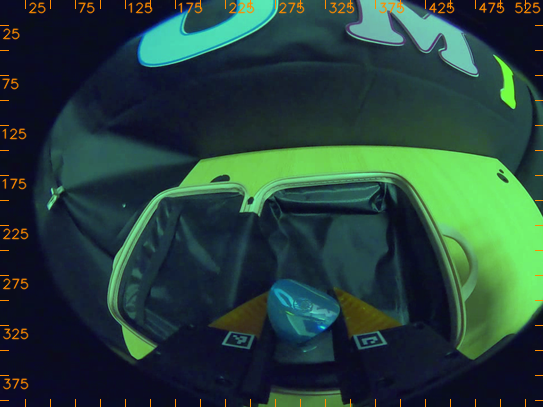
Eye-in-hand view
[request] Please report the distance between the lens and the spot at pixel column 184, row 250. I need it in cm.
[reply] 24.1cm
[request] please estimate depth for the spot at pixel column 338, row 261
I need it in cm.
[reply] 22.2cm
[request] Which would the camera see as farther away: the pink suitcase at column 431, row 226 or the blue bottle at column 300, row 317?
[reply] the pink suitcase
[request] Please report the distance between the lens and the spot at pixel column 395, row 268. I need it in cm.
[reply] 18.7cm
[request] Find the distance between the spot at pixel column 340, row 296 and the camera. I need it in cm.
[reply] 11.3cm
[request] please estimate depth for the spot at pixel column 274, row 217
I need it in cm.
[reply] 29.3cm
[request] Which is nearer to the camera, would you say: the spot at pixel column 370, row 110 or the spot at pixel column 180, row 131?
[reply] the spot at pixel column 370, row 110
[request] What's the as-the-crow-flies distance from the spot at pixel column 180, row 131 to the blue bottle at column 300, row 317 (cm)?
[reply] 51.6cm
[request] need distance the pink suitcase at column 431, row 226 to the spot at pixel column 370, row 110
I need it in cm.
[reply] 31.2cm
